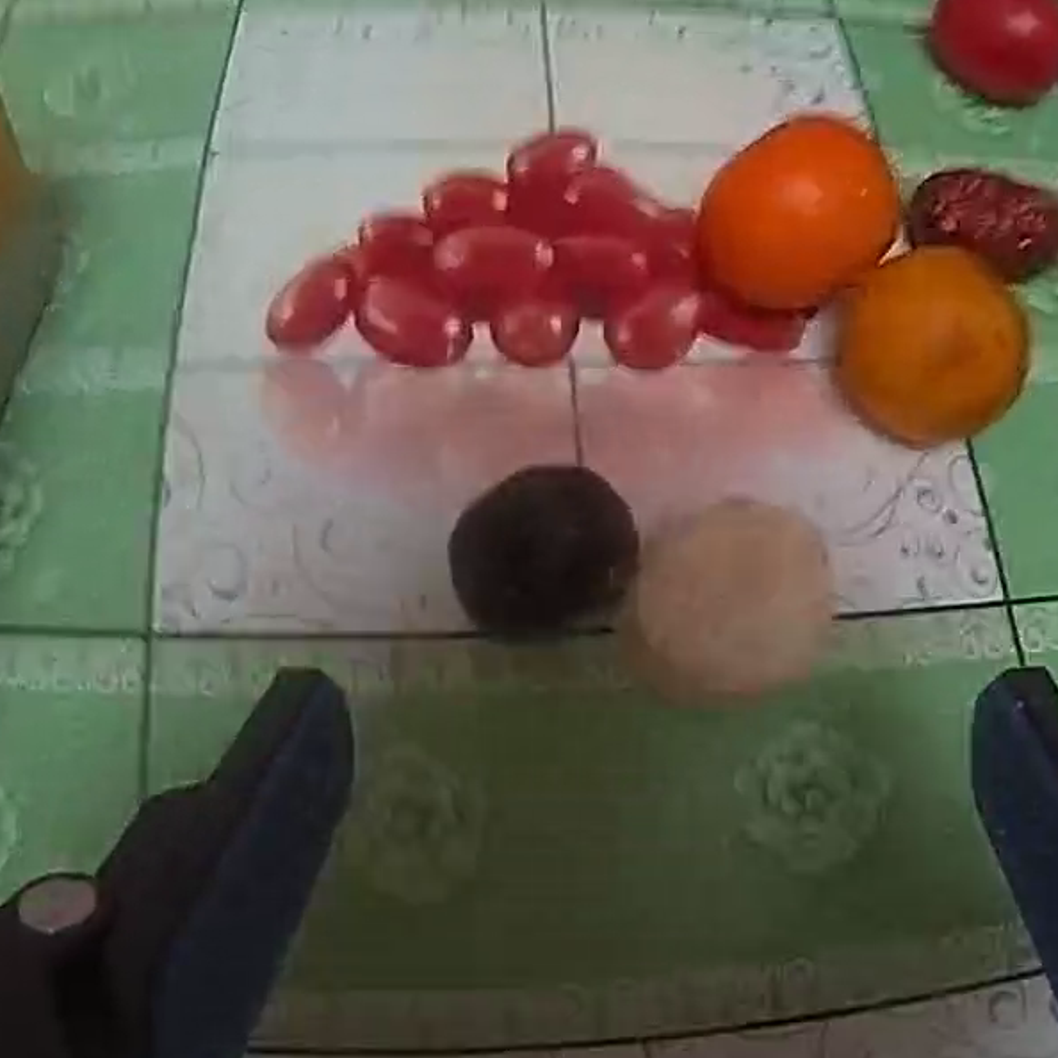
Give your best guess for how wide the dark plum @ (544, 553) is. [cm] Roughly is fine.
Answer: approx. 3 centimetres
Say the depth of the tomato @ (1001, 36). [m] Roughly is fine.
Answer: approx. 0.22 metres
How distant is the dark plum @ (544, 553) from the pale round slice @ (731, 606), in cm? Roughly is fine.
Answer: approx. 3 centimetres
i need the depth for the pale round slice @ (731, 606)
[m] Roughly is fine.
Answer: approx. 0.15 metres
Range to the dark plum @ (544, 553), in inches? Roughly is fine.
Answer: approx. 6 inches
